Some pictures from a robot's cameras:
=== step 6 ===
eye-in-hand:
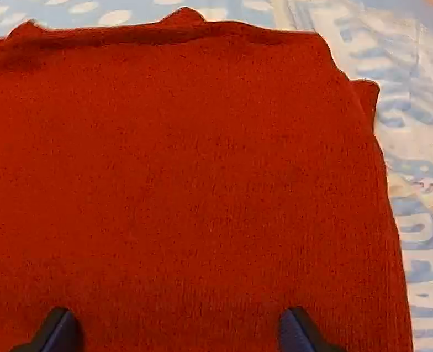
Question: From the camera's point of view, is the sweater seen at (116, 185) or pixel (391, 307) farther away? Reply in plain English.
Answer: The sweater seen at (116, 185) is further.

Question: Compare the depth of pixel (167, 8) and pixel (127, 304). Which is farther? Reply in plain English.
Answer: Pixel (167, 8) is farther.

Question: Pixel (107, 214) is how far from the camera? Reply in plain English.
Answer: Looks like 14.2 cm.

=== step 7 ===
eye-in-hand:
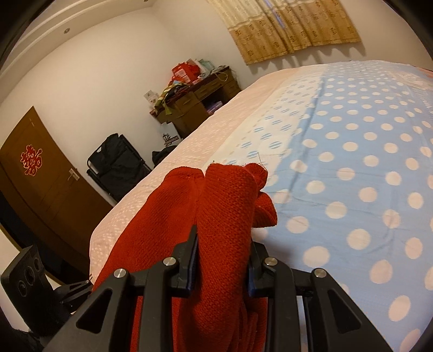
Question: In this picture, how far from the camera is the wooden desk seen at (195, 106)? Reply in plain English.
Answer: Estimated at 167.8 cm.

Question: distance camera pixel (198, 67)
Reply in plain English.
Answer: Depth: 193.1 cm.

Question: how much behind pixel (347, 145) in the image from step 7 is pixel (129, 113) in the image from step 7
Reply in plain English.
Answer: My estimate is 145.6 cm.

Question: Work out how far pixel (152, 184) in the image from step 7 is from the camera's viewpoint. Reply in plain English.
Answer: It's 53.6 cm away.

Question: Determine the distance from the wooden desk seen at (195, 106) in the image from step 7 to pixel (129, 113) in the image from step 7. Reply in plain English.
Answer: Roughly 83.1 cm in a straight line.

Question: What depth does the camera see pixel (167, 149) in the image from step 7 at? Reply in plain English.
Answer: Maybe 192.1 cm.

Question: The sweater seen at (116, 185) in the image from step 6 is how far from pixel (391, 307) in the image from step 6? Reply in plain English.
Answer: About 13.0 cm.

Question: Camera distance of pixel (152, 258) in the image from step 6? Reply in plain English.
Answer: 12.9 cm, roughly.

